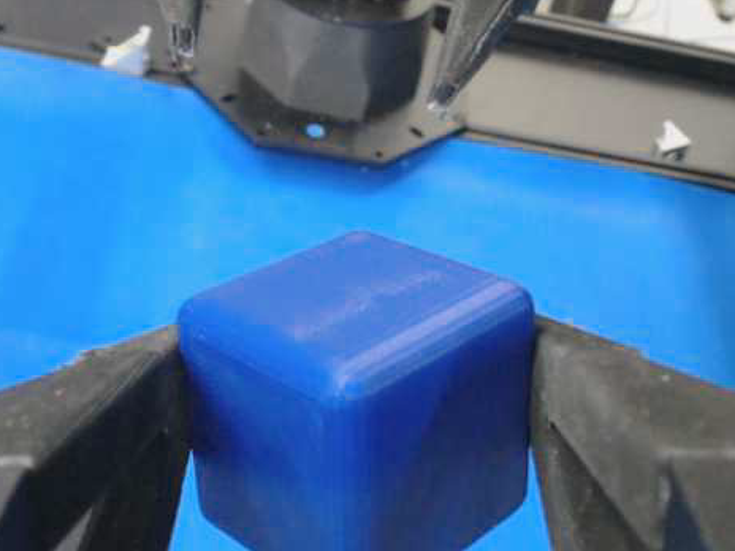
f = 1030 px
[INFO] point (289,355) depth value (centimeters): 12.6
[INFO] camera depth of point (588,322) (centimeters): 63.2
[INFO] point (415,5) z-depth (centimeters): 66.6
